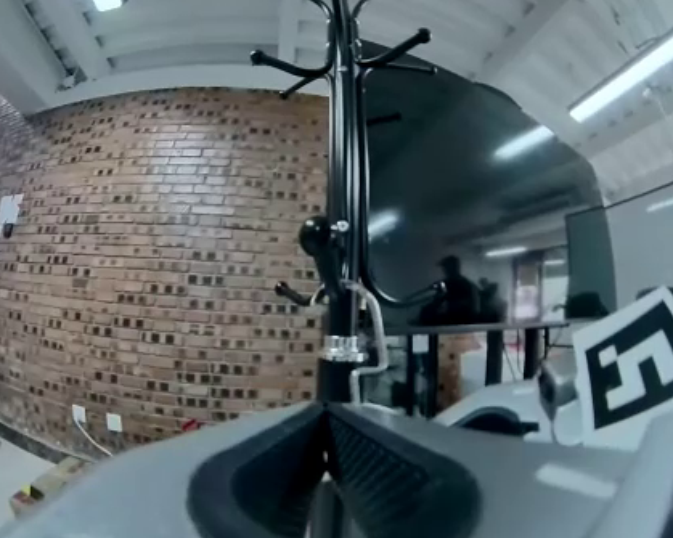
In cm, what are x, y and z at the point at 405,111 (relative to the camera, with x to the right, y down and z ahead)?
(14.4, -32.0, 44.4)

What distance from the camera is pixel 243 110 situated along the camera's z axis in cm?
118.9

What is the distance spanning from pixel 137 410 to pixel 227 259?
833 mm

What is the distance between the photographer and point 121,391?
768 millimetres

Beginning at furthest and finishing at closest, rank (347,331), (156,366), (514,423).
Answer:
1. (156,366)
2. (347,331)
3. (514,423)

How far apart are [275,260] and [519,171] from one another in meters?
0.956

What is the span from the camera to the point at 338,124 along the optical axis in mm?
258

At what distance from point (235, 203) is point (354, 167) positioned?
1.004 meters

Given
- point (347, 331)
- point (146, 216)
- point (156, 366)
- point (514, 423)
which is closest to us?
point (514, 423)

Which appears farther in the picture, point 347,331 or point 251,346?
point 251,346

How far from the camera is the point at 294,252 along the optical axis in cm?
111.7

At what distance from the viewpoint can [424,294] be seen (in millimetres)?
272

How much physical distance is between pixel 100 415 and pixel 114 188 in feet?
3.757

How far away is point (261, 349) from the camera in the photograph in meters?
0.991

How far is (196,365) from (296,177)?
1023 millimetres

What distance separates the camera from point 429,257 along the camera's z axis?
0.395 metres

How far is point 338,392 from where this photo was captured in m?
0.212

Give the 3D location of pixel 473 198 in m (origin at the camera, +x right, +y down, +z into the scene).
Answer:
(0.273, -0.143, 0.451)

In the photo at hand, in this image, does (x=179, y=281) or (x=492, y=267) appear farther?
(x=179, y=281)

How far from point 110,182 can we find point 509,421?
63.96 inches

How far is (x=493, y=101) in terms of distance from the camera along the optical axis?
55.9 cm

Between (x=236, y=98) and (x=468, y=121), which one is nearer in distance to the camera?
(x=468, y=121)

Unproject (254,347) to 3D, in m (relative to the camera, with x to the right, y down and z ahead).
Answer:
(-0.357, 0.346, 0.985)
